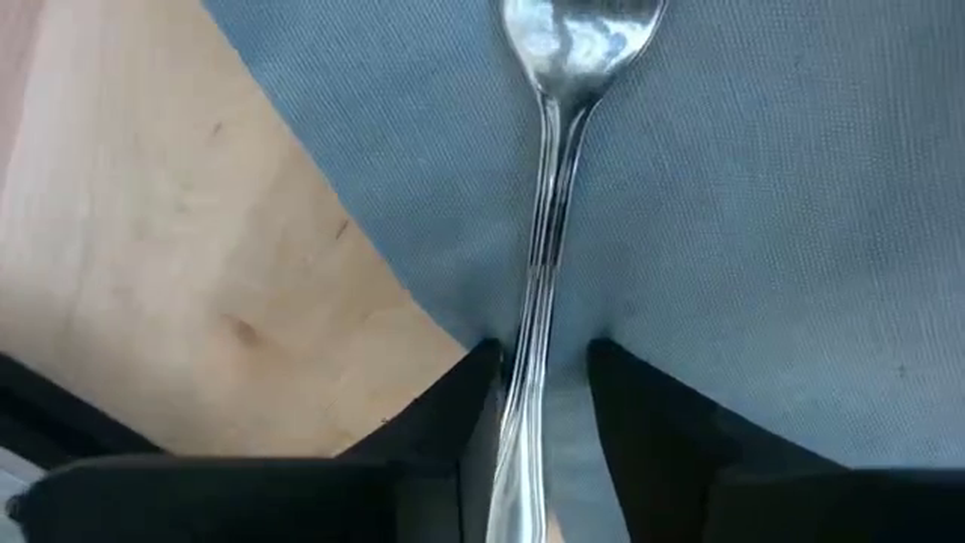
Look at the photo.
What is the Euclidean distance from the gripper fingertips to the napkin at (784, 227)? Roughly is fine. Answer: 2 inches
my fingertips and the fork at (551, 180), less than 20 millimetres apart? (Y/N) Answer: N
